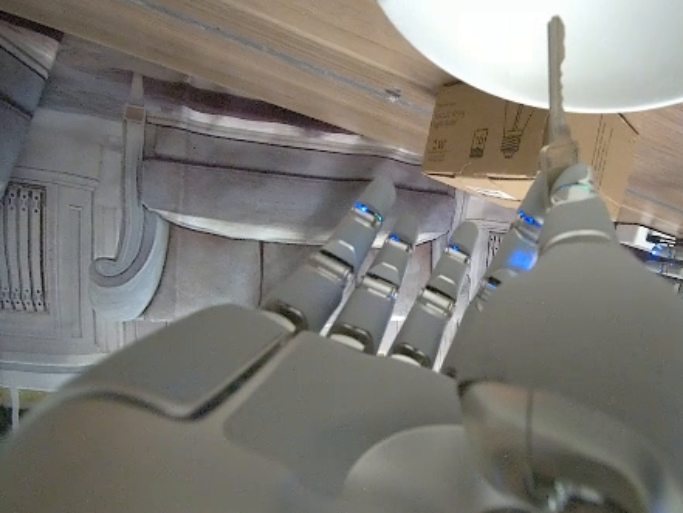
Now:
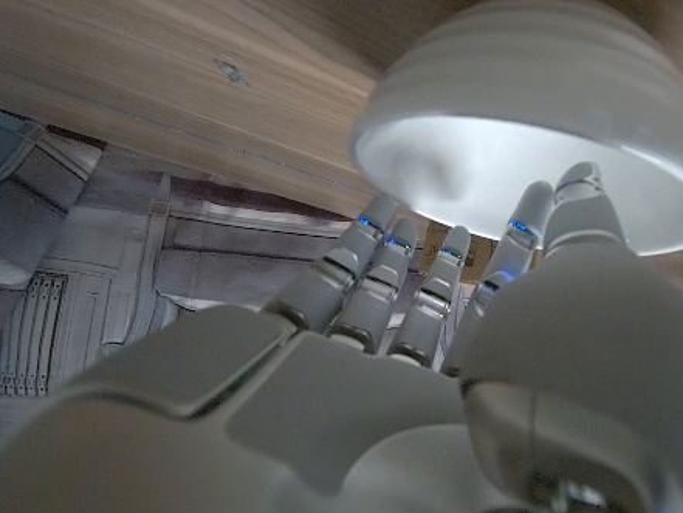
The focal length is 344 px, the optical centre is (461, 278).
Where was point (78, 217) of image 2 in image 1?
[45, 121]
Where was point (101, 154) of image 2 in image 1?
[58, 46]
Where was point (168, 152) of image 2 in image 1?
[133, 42]
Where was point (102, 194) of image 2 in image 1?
[68, 95]
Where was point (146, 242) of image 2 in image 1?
[125, 152]
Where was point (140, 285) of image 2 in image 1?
[125, 199]
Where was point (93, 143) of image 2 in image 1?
[47, 32]
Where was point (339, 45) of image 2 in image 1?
out of view
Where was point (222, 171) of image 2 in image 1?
[198, 67]
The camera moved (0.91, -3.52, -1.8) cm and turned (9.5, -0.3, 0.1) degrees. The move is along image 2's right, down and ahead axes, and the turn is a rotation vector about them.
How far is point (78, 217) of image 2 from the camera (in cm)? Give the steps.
Match in image 1: (45, 121)
Lens distortion: small, but non-square pixels can throw off triangulation
Depth by eye ~ 57.7 cm
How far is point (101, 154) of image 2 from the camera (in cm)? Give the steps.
Match in image 1: (58, 46)
Lens distortion: small, but non-square pixels can throw off triangulation
Depth by eye ~ 59.5 cm
